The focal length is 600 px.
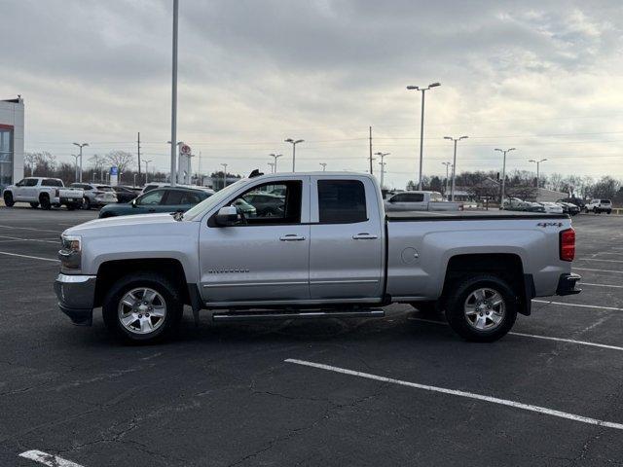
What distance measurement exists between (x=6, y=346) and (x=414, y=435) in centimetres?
463

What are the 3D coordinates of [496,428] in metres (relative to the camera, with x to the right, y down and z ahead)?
(1.39, 1.47, 4.52)

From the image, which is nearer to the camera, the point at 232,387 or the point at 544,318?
the point at 232,387

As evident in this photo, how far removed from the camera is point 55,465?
12.4 ft

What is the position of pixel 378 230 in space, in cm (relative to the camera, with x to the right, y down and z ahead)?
(76, -4, 683)

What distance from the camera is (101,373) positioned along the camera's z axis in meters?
5.69

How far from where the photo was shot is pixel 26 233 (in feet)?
68.4

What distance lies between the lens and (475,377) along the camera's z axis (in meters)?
5.73

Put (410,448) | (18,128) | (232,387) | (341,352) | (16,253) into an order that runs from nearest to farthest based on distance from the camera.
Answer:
(410,448) < (232,387) < (341,352) < (16,253) < (18,128)

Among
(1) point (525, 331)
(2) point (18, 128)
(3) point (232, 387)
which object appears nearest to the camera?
(3) point (232, 387)

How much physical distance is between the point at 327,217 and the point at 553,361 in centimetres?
287

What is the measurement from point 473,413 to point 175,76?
70.5 feet

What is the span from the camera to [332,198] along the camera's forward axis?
694 centimetres

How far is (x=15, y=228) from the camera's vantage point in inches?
893

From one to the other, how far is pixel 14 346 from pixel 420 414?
449cm

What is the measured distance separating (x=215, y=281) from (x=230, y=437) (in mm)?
2559

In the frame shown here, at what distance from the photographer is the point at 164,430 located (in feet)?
14.3

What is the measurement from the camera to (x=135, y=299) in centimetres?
661

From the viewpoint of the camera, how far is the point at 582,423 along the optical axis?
15.2ft

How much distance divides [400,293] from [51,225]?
2140cm

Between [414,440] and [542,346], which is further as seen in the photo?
[542,346]

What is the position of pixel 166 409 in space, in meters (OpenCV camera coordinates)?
(-1.15, 1.40, 4.79)
